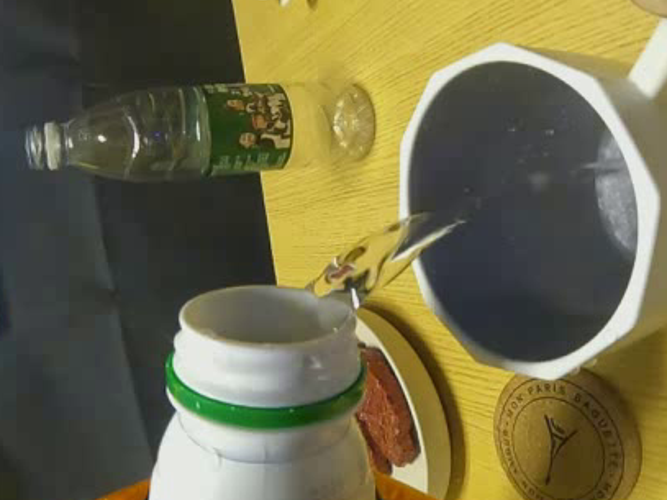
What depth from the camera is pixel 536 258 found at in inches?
6.31

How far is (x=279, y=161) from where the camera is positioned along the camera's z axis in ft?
1.160

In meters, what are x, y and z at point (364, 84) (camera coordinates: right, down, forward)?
(0.026, -0.141, 0.384)

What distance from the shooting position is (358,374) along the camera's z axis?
0.108m

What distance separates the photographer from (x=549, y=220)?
0.553 ft

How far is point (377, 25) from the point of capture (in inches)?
14.00

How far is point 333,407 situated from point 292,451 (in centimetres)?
1.3

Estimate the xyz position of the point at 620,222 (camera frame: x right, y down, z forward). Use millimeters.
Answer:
(105, -12, 176)

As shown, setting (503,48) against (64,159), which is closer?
(503,48)

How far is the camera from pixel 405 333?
1.194 ft

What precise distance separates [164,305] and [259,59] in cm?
35.9

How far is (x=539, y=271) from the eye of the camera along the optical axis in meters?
0.157

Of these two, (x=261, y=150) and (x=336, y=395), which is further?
(x=261, y=150)

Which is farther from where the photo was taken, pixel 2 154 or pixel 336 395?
pixel 2 154

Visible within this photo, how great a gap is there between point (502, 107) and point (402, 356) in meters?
0.222

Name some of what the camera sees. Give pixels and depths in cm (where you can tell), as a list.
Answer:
- white plate [433, 451]: 30.0 cm
- round brown coaster [569, 445]: 22.9 cm
- thin clear stream [392, 246]
- clear water bottle [194, 128]
- white juice bottle [266, 495]: 9.6 cm

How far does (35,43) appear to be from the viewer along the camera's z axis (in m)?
0.616
